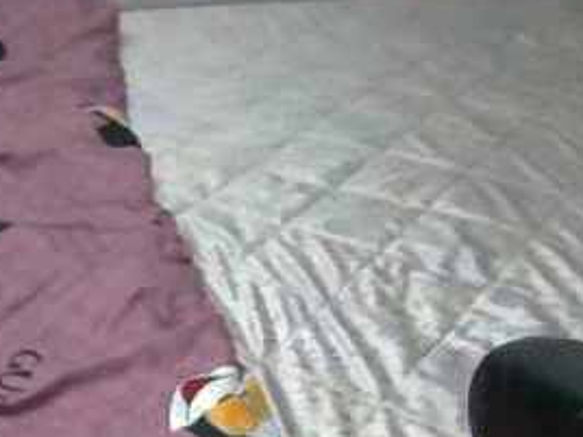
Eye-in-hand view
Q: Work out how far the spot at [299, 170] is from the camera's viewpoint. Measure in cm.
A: 91.6 cm
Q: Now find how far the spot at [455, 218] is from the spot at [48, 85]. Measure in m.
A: 0.473 m
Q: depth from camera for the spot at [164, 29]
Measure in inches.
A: 51.8 in
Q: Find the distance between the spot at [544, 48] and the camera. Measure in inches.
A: 51.0 in
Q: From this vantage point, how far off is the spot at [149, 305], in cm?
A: 64.5 cm
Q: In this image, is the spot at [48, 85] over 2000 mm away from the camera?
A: nope
